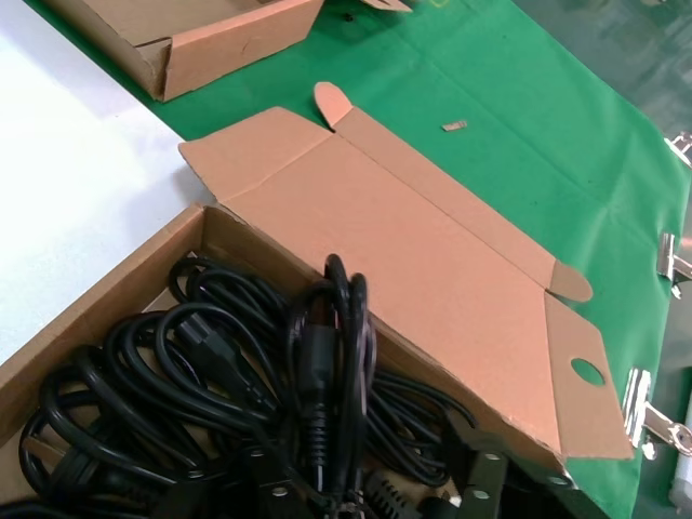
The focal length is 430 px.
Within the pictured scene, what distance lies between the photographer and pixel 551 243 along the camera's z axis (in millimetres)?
417

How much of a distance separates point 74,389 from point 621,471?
15.17 inches

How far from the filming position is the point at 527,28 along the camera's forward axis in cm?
62.2

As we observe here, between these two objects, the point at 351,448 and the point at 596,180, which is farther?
the point at 596,180

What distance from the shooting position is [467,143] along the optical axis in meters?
0.444

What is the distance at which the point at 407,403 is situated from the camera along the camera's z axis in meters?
0.247

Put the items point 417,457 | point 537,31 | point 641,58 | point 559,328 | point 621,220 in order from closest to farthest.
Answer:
point 417,457 < point 559,328 < point 621,220 < point 537,31 < point 641,58

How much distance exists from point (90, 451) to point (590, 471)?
0.337 meters

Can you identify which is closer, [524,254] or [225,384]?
[225,384]

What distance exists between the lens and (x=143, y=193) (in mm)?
275

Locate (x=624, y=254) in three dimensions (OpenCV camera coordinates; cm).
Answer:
(29.8, -0.9, 45.4)

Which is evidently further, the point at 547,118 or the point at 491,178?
the point at 547,118

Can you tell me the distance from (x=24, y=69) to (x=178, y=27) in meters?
0.130

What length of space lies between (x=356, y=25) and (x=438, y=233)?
0.922ft

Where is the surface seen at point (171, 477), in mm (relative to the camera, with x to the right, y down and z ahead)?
(-76, 92, 180)

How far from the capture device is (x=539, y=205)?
1.437 ft

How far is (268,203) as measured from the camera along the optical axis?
25.9cm

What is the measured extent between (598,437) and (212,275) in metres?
0.250

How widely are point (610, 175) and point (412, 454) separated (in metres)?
0.451

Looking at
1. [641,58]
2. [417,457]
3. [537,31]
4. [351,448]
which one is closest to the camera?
[351,448]

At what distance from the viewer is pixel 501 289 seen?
1.086 ft

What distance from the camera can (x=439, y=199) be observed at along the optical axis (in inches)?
14.99

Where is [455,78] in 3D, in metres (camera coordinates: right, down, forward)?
(0.125, -0.215, 0.493)
